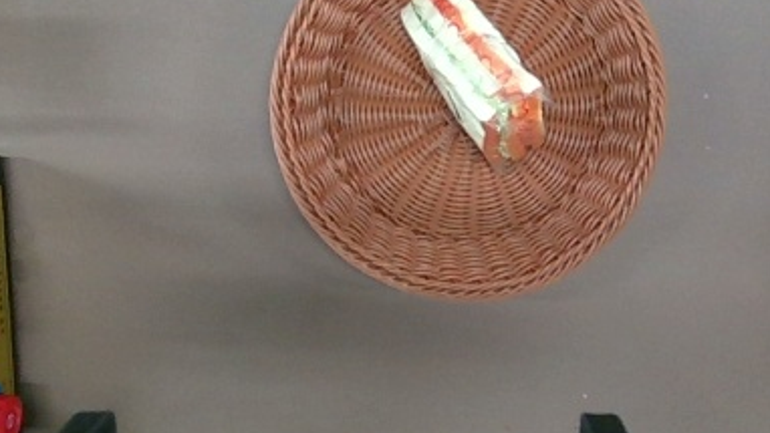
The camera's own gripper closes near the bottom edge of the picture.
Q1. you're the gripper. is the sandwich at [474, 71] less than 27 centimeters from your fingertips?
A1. no

